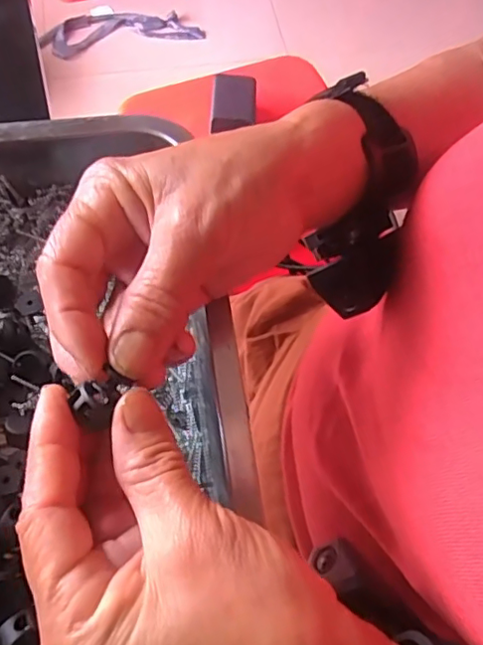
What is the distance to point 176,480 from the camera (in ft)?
0.597

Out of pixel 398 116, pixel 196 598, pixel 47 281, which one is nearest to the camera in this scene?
pixel 196 598

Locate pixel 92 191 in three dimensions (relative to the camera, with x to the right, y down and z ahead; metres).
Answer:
(-0.055, -0.049, 0.207)

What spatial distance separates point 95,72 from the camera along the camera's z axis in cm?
136.2

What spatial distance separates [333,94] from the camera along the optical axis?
0.249 meters

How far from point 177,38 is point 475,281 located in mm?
1459

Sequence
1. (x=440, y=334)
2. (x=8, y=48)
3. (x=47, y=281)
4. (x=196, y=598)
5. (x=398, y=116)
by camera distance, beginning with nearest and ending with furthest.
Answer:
(x=196, y=598) → (x=47, y=281) → (x=440, y=334) → (x=398, y=116) → (x=8, y=48)

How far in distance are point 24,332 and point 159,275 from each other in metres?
0.121

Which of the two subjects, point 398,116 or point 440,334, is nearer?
point 440,334

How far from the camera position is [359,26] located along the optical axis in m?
1.583

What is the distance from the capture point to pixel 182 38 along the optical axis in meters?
1.446

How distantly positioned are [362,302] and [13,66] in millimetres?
296

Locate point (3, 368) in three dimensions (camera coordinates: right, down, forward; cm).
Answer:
(-11.5, 2.1, 27.4)

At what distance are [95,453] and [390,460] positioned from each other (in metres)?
0.121

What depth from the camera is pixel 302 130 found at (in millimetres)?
224

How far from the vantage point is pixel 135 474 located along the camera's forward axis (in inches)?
7.26

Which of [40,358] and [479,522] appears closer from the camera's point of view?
[479,522]

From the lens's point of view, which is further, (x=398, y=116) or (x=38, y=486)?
(x=398, y=116)

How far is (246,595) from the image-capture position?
15.9 centimetres

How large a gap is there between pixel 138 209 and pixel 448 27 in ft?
6.067

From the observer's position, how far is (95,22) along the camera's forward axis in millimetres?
1434

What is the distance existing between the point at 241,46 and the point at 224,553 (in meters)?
1.513

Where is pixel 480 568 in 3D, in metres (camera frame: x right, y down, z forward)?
(0.072, 0.073, 0.176)
